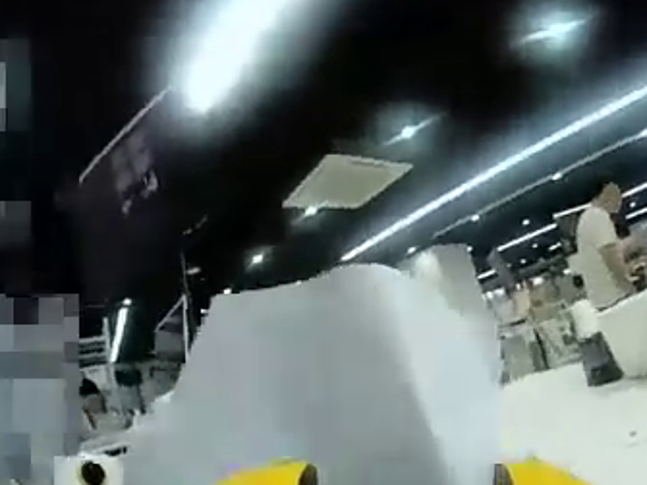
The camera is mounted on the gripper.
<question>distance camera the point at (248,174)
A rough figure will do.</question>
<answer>around 3.67 metres</answer>
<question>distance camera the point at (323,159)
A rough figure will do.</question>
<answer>around 3.28 metres</answer>
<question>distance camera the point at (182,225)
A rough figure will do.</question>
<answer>around 0.83 metres</answer>
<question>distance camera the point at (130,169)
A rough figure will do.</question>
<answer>around 0.90 metres</answer>
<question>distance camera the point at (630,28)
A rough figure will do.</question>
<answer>around 2.36 metres</answer>
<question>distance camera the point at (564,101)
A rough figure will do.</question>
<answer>around 3.34 metres</answer>
